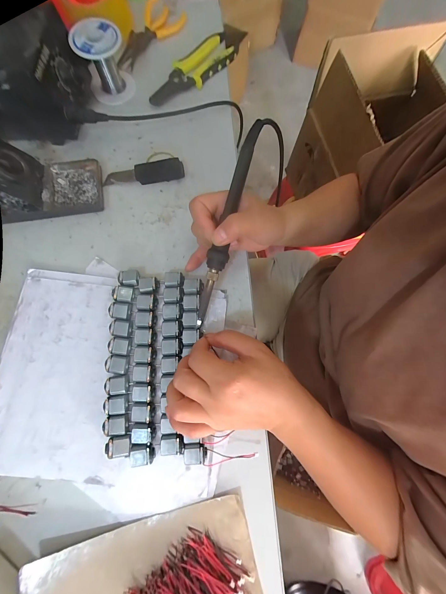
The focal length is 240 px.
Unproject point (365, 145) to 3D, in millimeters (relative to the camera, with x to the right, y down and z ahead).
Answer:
(276, -294, 461)

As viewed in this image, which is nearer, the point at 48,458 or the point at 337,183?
the point at 48,458

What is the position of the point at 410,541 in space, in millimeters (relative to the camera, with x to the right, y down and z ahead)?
(153, 200, 194)

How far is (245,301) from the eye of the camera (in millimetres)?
290

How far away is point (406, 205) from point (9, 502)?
46.7 centimetres

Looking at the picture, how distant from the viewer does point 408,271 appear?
199mm

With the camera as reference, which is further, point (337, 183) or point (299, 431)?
point (337, 183)

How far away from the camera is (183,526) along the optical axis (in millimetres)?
237

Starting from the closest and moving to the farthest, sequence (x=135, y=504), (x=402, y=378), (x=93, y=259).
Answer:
(x=402, y=378)
(x=135, y=504)
(x=93, y=259)

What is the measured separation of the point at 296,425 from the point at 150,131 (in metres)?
0.40

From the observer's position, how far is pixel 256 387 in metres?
0.20

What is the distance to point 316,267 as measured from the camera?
42.5 centimetres

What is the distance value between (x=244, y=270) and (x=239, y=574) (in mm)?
309

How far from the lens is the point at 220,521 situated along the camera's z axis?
0.24m

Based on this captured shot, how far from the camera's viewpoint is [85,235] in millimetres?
304

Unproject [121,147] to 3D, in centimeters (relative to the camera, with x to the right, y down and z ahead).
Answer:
(-14.2, -21.0, 33.4)

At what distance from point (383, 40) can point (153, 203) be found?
19.96 inches

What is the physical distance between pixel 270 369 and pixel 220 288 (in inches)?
4.72

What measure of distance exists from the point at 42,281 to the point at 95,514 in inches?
10.16

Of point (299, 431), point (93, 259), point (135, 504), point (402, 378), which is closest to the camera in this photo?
point (402, 378)

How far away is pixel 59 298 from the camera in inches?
11.11

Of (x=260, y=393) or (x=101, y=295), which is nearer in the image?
(x=260, y=393)

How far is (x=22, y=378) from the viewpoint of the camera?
25.9 cm
